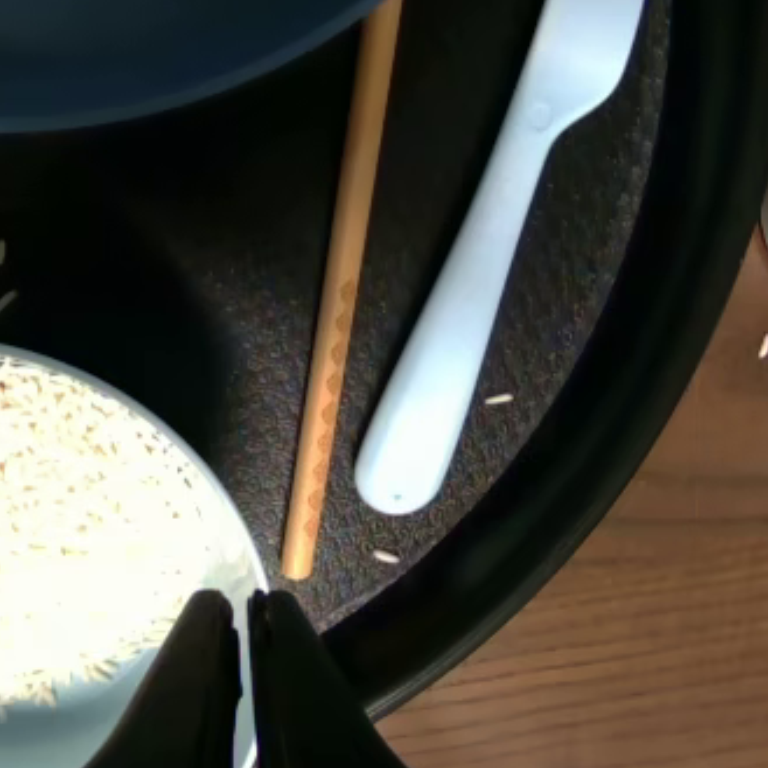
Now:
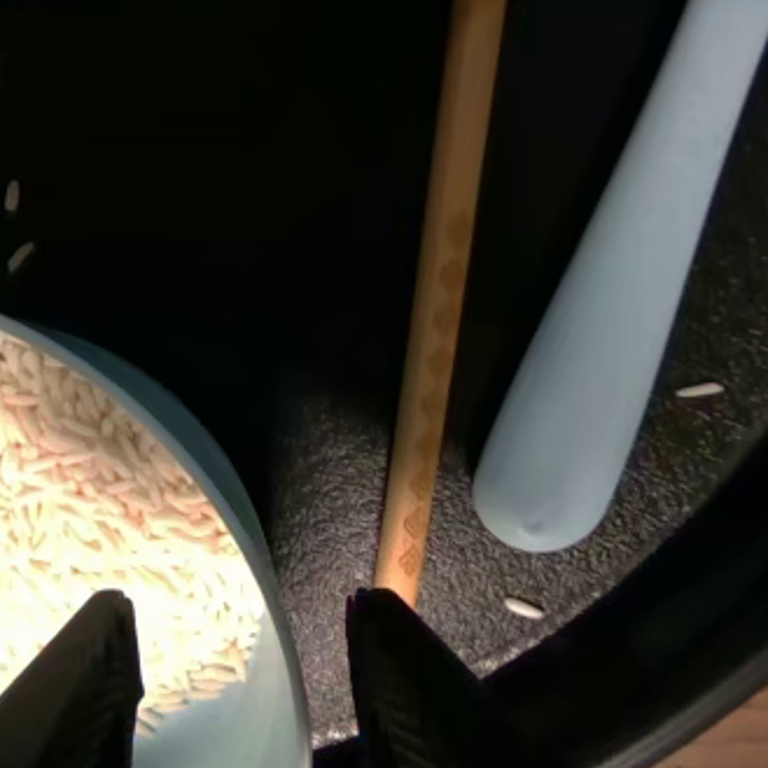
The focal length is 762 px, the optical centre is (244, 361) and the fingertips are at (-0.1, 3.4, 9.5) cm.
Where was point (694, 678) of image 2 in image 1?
[491, 596]
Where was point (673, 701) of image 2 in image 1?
[477, 614]
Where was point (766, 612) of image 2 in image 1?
[538, 544]
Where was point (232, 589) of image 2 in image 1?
[182, 557]
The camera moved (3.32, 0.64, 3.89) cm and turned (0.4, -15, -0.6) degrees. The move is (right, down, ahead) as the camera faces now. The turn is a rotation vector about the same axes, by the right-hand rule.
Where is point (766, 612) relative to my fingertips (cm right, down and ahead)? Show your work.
Same point in image 1: (538, 544)
Lens distortion: small
Corrected for the turn = (538, 544) rotated by (-0.4, 15, 0.6) degrees = (798, 583)
Disparity in x = 798 − 766 = 32 px
Pixels from centre = 798 − 244 = 554 px
Depth = (focal length × move right − pixels from centre × move ahead) ÷ disparity = (762 × 3.32 − 554 × 3.89) ÷ 32 = (2529.84 − 2155.06) ÷ 32 = 374.78 ÷ 32 = 11.7 cm
Right of the camera ≈ 8.2 cm
Down from the camera ≈ 3.9 cm
Offset = (right, down, depth) − fingertips = (8.2, 3.9, 11.7) − (-0.1, 3.4, 9.5) = (8.3, 0.5, 2.2) cm
Between the fingers? no
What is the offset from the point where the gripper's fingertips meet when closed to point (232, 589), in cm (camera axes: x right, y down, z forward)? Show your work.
Same point in image 1: (182, 557)
Lens distortion: small
Corrected for the turn = (182, 557) rotated by (-0.4, 15, 0.6) degrees = (381, 566)
Disparity in x = 381 − 232 = 149 px
Pixels from centre = 381 − 244 = 137 px
Depth = (focal length × move right − pixels from centre × move ahead) ÷ disparity = (762 × 3.32 − 137 × 3.89) ÷ 149 = (2529.84 − 532.93) ÷ 149 = 1996.91 ÷ 149 = 13.4 cm
Right of the camera = (x − centre x) × depth ÷ focal length = (232 − 244) × 13.4 ÷ 762 = -0.2 cm
Down from the camera = (y − centre y) × depth ÷ focal length = (589 − 361) × 13.4 ÷ 762 = 4.0 cm
Offset = (right, down, depth) − fingertips = (-0.2, 4.0, 13.4) − (-0.1, 3.4, 9.5) = (-0.1, 0.6, 3.9) cm
Between the fingers? no
